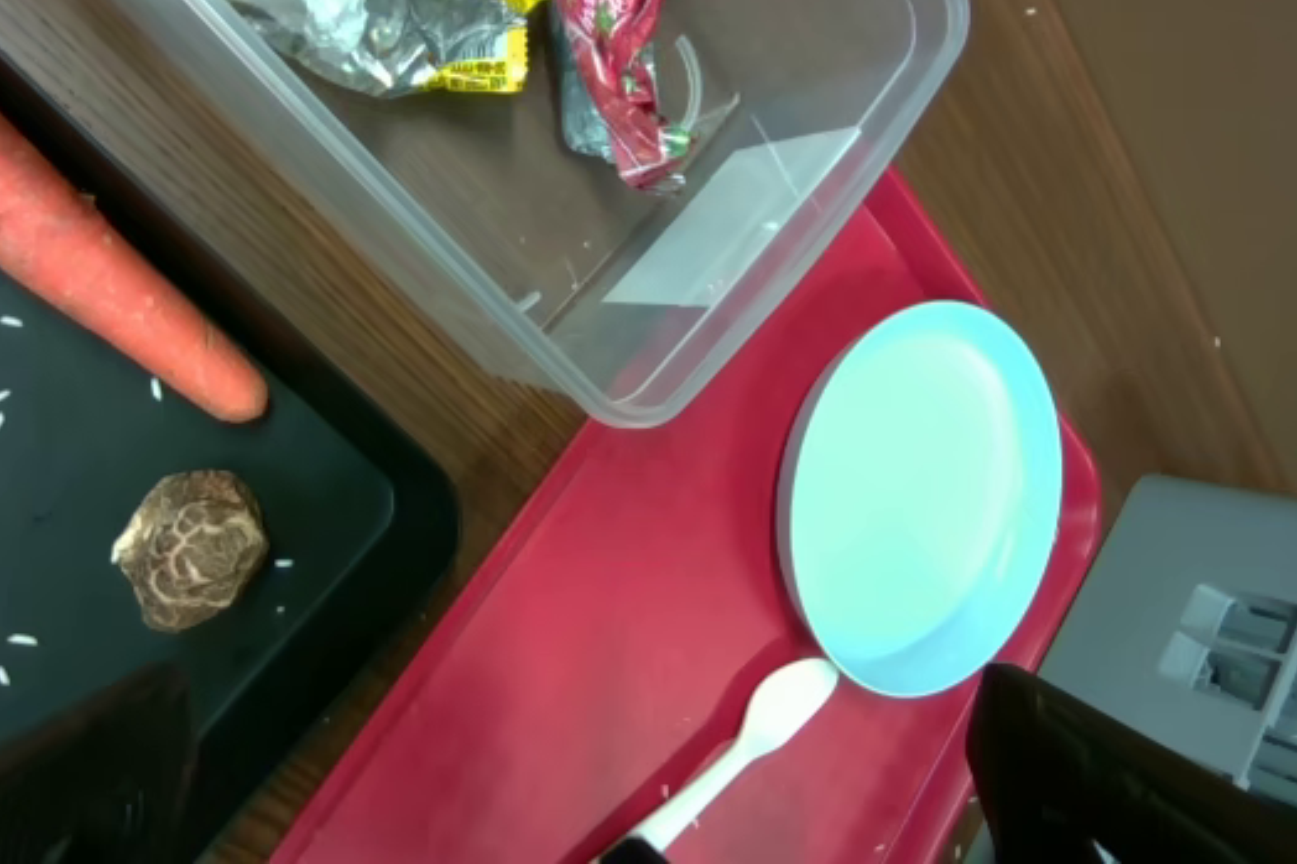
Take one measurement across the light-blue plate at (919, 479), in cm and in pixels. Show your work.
Real span ≈ 18.4 cm
Edges: (919, 305), (919, 694)
Span in pixels = 694 - 305 = 389 px
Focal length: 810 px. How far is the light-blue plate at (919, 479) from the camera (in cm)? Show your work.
Distance = focal length · real span / span in pixels = 810 · 18.4 / 389 = 38.3 cm
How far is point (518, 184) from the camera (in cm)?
28.8
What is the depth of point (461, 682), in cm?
28.9
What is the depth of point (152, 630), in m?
0.240
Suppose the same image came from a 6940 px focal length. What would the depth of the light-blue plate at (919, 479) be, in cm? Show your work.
Distance = focal length · real span / span in pixels = 6940 · 18.4 / 389 = 328.3 cm
